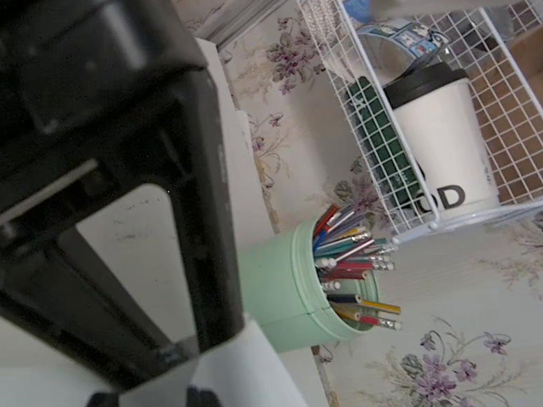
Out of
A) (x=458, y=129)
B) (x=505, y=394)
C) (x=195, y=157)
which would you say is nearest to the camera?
(x=195, y=157)

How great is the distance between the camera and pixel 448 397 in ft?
2.066

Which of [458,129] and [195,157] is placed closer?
[195,157]

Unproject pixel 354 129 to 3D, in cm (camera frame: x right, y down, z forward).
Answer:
(7.3, -6.8, 47.7)

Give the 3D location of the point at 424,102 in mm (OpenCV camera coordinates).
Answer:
(122, -82, 438)

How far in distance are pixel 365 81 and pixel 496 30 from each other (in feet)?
0.385

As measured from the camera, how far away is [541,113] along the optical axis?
1.483 ft

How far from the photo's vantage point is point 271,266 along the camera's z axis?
1.526 ft

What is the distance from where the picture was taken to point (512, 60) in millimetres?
461

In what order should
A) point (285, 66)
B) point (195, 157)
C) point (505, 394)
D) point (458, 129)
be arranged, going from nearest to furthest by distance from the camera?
point (195, 157) < point (458, 129) < point (505, 394) < point (285, 66)

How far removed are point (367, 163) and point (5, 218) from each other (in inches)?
16.15

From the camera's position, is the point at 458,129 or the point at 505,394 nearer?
the point at 458,129

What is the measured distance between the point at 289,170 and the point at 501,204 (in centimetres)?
30.8

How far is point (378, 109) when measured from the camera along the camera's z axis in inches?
17.81

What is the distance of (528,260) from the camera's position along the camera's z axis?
0.589 metres

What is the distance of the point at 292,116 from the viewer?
2.384 ft

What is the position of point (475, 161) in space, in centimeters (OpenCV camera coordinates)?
(15.8, -3.6, 44.2)

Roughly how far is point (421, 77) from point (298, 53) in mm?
313

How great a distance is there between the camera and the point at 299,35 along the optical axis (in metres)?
0.720

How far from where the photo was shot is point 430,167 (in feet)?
1.451

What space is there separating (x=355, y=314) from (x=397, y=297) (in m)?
0.240

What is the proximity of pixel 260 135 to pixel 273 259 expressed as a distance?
1.069ft
